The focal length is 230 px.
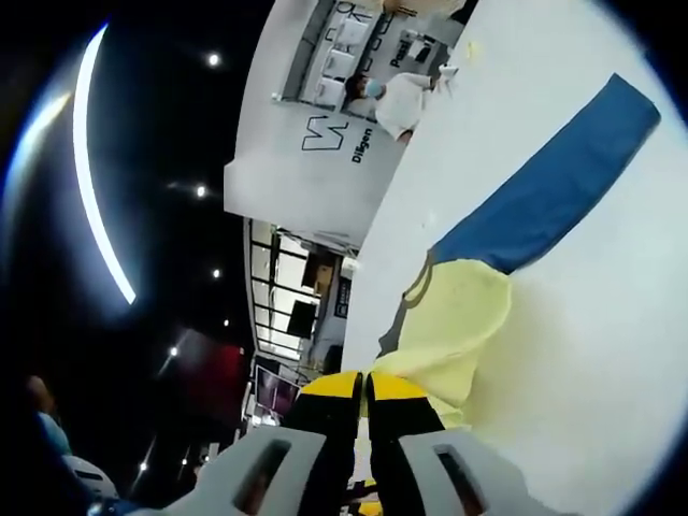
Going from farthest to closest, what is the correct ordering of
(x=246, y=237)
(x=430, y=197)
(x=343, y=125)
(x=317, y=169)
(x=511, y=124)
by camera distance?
1. (x=246, y=237)
2. (x=317, y=169)
3. (x=343, y=125)
4. (x=430, y=197)
5. (x=511, y=124)

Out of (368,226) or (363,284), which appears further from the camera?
(368,226)

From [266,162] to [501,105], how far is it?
2881mm

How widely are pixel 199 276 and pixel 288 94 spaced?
3010 millimetres

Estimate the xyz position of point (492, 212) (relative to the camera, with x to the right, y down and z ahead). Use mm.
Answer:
(195, -78, 276)

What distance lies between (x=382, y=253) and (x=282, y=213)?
2.46m

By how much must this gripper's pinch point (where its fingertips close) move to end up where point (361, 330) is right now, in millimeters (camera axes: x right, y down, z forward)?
(9, 178, 680)

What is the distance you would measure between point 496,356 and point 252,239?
4406 mm

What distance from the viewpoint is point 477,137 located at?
0.35 meters

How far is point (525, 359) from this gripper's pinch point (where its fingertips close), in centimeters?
16.3

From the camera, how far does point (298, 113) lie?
2193 millimetres

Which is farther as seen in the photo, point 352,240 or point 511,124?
point 352,240

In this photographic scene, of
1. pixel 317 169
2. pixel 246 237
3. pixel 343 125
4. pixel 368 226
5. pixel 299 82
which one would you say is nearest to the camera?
pixel 299 82

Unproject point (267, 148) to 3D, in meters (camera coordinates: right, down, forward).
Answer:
(-1.128, -1.495, 2.444)

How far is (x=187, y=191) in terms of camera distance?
2190 mm

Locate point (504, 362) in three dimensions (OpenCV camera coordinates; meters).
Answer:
(0.158, 0.102, 0.188)

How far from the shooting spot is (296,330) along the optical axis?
10.140 feet

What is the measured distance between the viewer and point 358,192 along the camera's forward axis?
2.79 meters

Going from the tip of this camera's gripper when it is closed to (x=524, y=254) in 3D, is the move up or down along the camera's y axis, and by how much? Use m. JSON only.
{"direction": "up", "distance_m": 0.069}

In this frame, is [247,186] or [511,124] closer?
[511,124]

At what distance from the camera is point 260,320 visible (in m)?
5.54

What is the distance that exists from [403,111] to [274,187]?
2026mm

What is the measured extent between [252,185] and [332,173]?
1114 mm

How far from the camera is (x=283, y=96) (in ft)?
5.29

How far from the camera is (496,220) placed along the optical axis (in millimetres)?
265

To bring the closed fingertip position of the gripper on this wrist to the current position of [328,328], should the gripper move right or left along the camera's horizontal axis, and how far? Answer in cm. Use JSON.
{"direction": "left", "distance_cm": 34.0}

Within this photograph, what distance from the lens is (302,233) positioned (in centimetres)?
285.2
